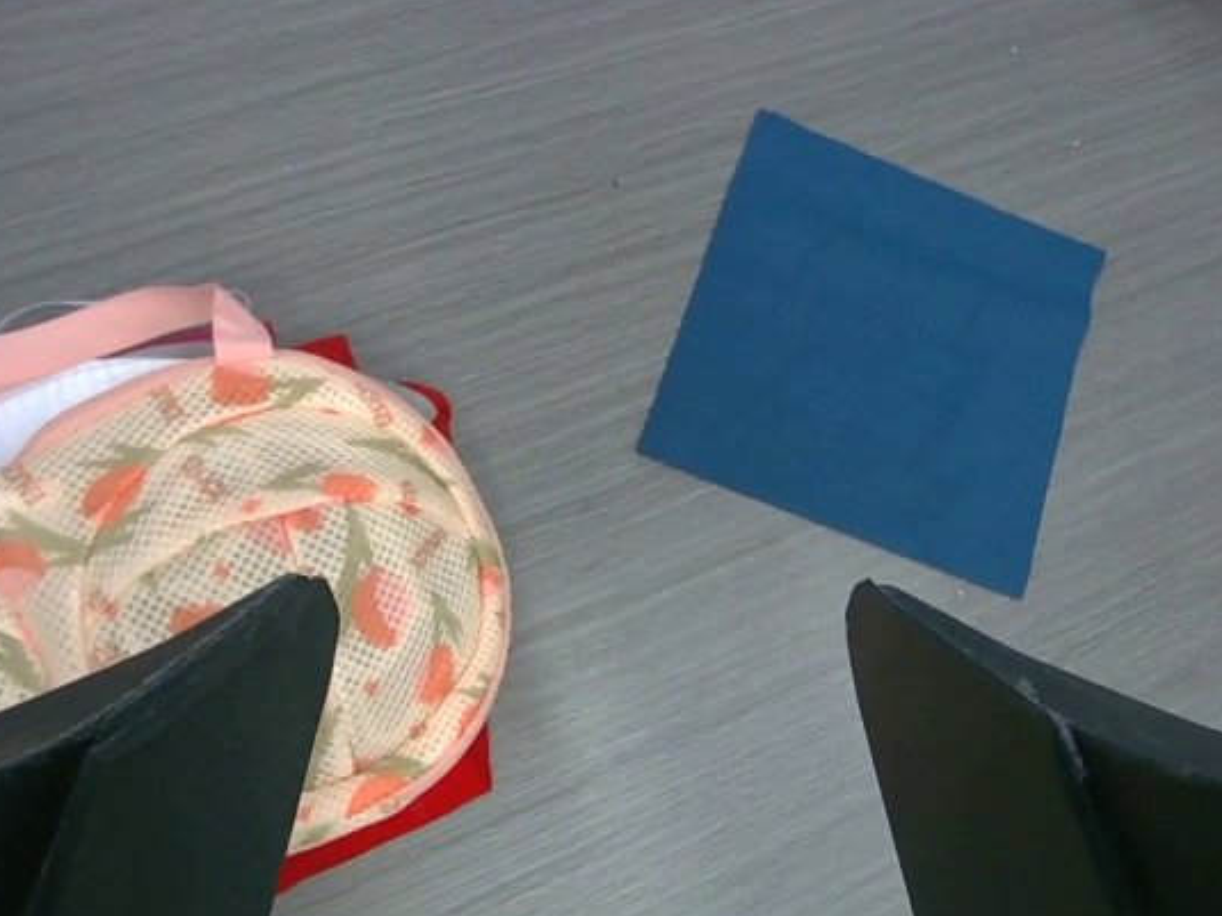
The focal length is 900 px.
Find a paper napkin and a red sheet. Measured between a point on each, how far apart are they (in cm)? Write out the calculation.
Paper napkin: at (871, 382), depth ~ 44.3 cm
Red sheet: at (460, 782), depth ~ 36.1 cm
Gap across the image ~ 25.5 cm
Depth gap = 44.3 - 36.1 = 8.2 cm
Straight-line distance = sqrt(gap across the image**2 + depth gap**2) = sqrt(25.5**2 + 8.2**2) = 26.8 cm
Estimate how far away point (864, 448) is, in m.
0.435
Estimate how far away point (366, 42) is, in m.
0.445
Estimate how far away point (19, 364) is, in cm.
34.9
